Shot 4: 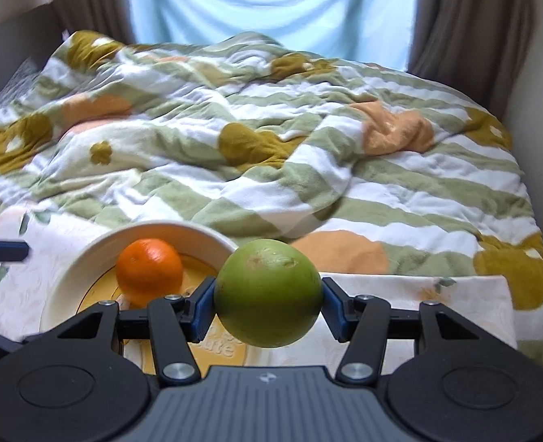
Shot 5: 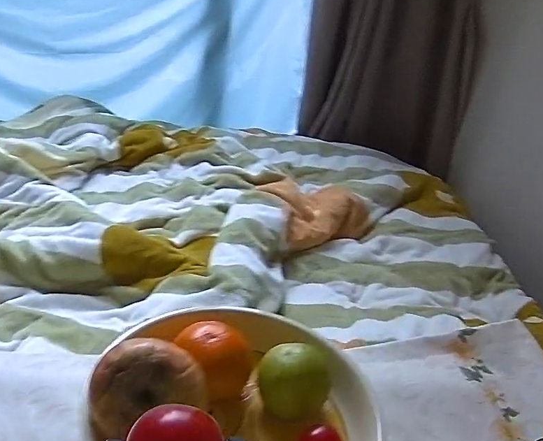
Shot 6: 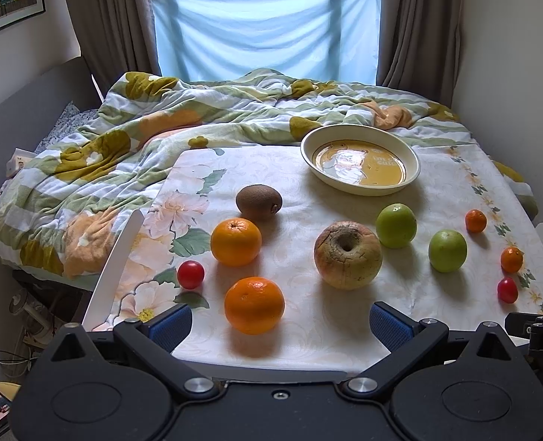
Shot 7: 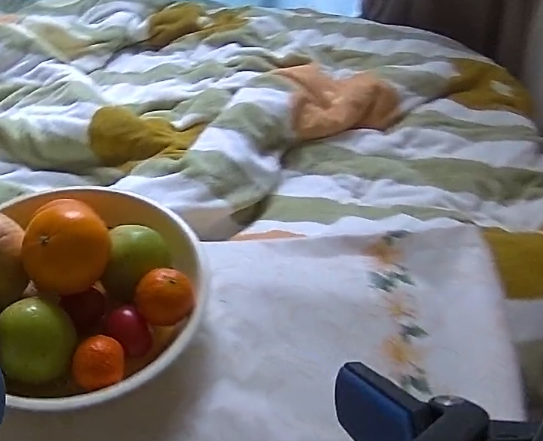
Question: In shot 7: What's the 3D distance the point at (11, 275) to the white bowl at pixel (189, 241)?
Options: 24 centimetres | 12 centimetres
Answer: 12 centimetres

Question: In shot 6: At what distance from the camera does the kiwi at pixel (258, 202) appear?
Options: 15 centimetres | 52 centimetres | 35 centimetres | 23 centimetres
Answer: 35 centimetres

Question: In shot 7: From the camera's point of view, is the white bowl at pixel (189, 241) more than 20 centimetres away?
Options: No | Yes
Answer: Yes

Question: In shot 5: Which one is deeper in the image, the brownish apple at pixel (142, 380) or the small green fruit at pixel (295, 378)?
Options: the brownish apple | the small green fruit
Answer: the small green fruit

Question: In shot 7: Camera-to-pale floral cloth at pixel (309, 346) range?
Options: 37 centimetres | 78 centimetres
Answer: 37 centimetres

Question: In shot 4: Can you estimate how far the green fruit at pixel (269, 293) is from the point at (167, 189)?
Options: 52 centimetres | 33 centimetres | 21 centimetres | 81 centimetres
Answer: 52 centimetres

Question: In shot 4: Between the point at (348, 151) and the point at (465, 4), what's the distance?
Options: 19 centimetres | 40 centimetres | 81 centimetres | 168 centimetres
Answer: 81 centimetres

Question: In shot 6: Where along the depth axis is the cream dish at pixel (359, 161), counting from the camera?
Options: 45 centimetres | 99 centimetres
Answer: 45 centimetres

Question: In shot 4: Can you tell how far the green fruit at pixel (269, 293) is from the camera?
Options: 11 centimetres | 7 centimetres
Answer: 11 centimetres

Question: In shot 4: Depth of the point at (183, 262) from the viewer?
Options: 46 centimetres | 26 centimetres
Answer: 26 centimetres

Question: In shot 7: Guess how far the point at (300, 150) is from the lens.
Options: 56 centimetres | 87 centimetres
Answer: 87 centimetres

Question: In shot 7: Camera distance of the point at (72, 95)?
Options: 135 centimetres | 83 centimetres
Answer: 83 centimetres

